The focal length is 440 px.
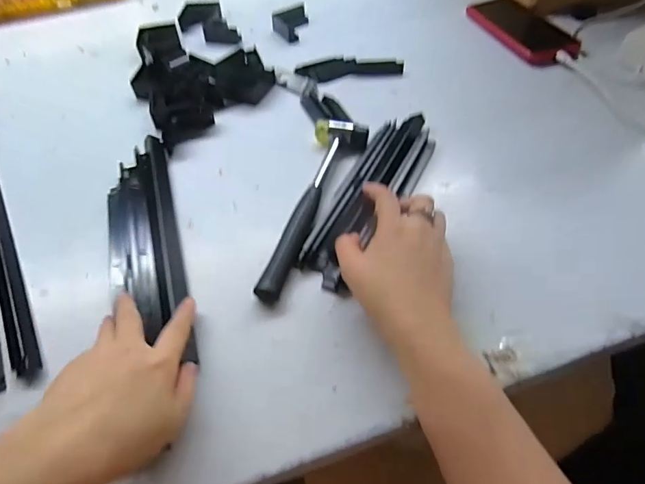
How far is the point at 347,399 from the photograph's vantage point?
0.325m

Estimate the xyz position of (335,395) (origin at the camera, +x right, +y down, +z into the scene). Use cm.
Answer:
(0.9, 11.7, 32.8)

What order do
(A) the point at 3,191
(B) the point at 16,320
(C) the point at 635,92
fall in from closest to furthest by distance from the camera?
1. (B) the point at 16,320
2. (A) the point at 3,191
3. (C) the point at 635,92

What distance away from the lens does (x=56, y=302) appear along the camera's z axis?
0.381 meters

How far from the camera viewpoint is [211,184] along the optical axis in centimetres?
47.6

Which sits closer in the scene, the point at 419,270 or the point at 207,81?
the point at 419,270

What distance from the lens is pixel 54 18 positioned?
76.5cm

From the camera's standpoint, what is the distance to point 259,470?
11.69 inches

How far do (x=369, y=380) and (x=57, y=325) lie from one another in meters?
0.271

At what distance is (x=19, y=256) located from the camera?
41.7 cm

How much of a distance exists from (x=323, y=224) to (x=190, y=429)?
21.2 cm

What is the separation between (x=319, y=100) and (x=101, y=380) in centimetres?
42.1

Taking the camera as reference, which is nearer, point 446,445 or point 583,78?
point 446,445

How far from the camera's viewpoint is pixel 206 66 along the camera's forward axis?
59.4 cm

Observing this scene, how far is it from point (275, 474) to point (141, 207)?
0.932 ft

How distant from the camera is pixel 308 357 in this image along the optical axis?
348mm

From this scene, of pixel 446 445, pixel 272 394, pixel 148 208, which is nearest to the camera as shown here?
pixel 446 445

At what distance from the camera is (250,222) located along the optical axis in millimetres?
442

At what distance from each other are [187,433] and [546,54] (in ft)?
2.022

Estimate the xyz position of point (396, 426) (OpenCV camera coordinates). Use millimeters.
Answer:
(53, 134, 313)

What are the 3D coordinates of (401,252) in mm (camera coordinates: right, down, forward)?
(60, 8, 343)

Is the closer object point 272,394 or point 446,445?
point 446,445

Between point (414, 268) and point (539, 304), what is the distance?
0.250 meters
